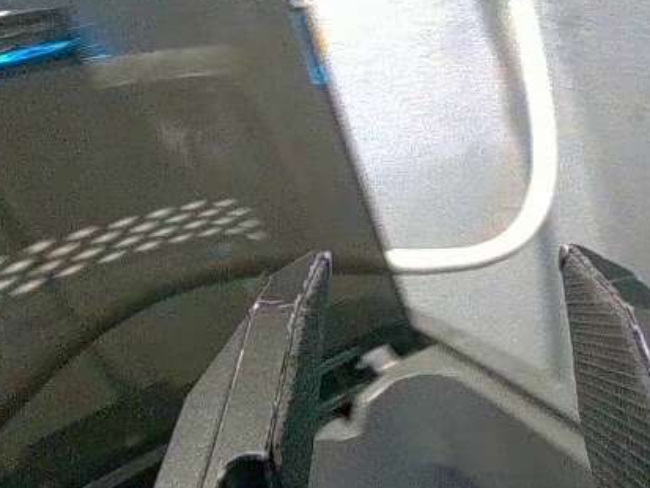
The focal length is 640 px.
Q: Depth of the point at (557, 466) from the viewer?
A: About 34.3 cm from the camera.
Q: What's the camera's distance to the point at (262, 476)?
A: 7.2 cm.
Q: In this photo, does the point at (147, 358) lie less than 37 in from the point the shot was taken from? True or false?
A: True.
